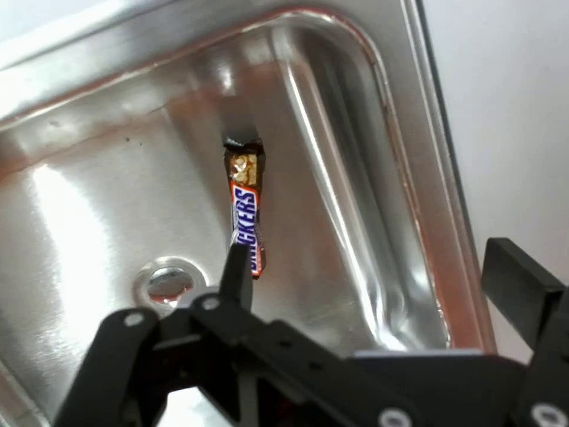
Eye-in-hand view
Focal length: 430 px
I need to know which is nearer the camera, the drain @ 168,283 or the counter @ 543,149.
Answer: counter
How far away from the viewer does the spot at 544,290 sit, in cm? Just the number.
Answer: 12.0
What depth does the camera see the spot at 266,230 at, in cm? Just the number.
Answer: 38.8
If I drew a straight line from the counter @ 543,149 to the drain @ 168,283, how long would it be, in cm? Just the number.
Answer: 32.1
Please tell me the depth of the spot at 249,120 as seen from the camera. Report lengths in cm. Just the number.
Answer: 34.9
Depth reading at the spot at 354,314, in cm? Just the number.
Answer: 42.1
